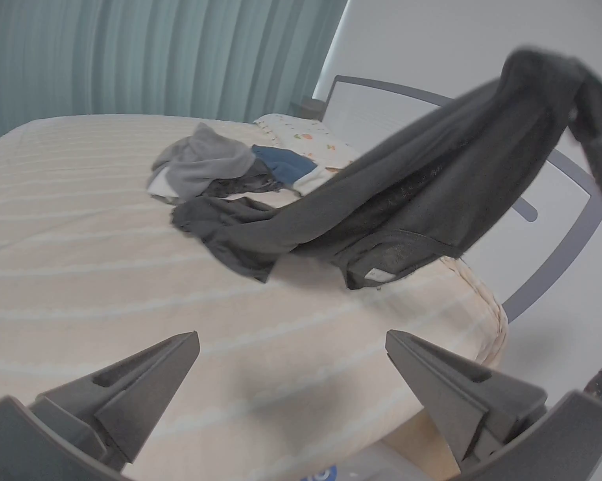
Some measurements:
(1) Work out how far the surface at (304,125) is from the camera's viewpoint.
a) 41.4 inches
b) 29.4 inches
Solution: a
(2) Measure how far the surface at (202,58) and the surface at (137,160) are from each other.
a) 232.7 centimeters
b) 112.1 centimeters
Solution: b
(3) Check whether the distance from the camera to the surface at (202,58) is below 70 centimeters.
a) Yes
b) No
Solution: b
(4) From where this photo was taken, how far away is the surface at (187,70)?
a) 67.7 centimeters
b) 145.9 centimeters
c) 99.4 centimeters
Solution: c
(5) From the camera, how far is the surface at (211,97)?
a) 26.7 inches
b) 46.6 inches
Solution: b
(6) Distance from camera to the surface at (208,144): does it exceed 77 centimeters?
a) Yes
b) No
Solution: b
